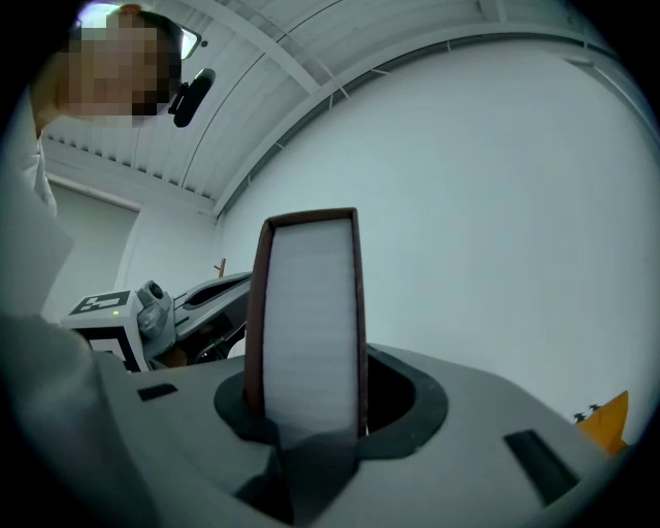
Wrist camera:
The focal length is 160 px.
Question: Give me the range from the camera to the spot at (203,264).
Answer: around 146.8 centimetres

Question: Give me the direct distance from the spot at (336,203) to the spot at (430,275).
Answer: around 48.3 centimetres

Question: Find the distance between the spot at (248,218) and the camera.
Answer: around 125.0 centimetres

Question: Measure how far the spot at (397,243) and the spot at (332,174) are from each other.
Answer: around 51.4 centimetres

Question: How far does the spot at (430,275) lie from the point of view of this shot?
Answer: around 39.8 centimetres

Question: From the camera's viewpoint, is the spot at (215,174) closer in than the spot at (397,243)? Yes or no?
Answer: no

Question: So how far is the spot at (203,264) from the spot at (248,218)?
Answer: around 83.8 centimetres

